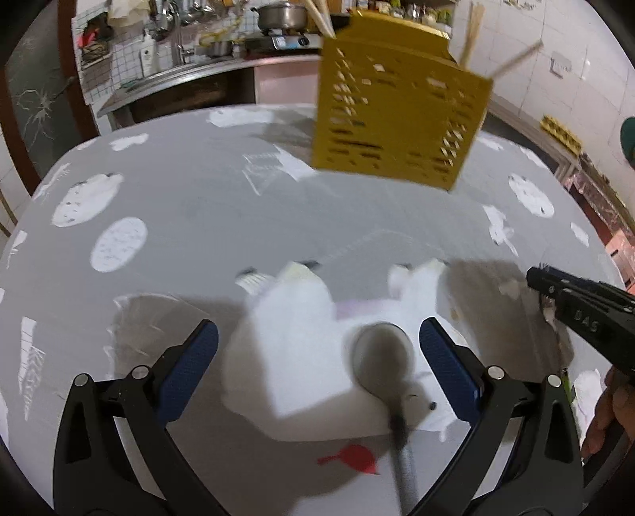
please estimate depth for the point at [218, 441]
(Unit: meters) 0.090 m
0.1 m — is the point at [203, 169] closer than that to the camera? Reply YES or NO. NO
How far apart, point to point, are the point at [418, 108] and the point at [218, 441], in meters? 0.268 m
